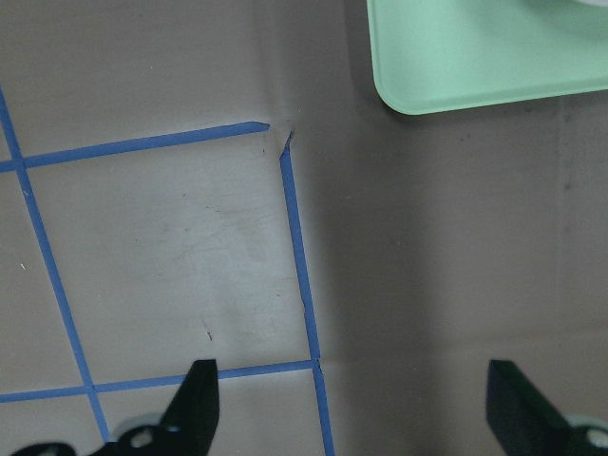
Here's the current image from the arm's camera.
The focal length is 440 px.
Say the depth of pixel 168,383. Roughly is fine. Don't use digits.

forty-six centimetres

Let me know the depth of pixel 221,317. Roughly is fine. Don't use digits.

forty-four centimetres

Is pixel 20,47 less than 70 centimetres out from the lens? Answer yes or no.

yes

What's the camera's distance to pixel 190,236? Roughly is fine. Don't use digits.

forty-two centimetres

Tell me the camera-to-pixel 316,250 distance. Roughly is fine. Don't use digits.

forty-two centimetres

